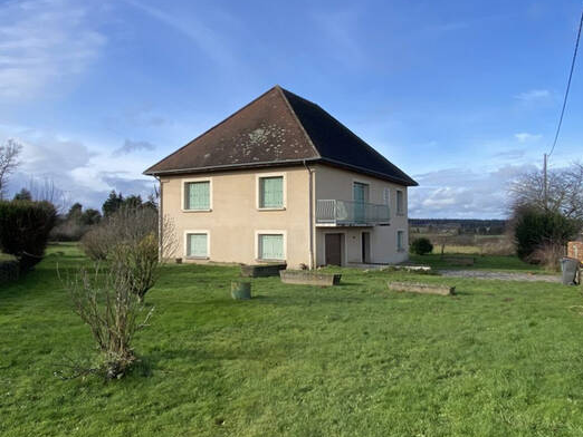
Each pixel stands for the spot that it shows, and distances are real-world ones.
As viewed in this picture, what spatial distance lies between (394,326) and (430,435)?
13.4ft

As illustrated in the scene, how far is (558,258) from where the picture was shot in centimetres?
2193

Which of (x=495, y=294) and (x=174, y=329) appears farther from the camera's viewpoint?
(x=495, y=294)

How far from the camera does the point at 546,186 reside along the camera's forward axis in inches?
1303

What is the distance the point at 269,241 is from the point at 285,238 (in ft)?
2.61

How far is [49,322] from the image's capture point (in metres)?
8.19

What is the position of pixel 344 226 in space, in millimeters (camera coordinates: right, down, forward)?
(2095, 338, 19766)

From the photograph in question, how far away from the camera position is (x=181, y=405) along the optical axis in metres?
4.79

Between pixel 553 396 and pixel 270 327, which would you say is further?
pixel 270 327

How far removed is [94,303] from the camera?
218 inches

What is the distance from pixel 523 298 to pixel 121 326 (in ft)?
31.4

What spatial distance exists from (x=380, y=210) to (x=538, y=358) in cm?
1672

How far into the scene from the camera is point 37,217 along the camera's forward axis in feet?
51.6

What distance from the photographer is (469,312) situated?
31.0ft

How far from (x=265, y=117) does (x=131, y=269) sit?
15.7 meters

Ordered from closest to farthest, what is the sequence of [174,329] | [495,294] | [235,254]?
1. [174,329]
2. [495,294]
3. [235,254]

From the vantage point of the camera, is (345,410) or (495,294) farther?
(495,294)

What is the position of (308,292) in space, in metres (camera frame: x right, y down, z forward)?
(0.40, 1.85, 12.14)

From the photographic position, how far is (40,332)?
740 centimetres

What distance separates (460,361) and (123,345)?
4049 millimetres

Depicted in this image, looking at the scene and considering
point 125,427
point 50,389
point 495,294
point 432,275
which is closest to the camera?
point 125,427

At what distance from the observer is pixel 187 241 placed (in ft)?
70.6

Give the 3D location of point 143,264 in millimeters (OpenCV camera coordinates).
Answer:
(-2757, 857, 8863)
